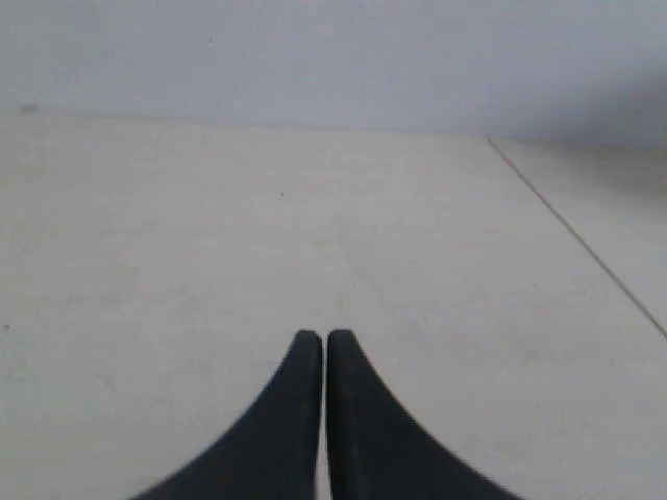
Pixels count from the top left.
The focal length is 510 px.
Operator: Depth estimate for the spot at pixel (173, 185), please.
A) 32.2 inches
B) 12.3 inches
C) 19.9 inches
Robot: C
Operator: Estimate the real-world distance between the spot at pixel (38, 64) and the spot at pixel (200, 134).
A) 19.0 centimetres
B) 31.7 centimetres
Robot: A
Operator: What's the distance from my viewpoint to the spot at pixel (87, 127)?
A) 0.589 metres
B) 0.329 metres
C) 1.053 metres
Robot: A
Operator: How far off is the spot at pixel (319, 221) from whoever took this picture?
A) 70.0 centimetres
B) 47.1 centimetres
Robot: B
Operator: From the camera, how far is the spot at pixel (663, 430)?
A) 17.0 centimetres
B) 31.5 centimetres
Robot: B
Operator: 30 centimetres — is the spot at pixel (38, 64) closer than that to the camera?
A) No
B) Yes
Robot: A
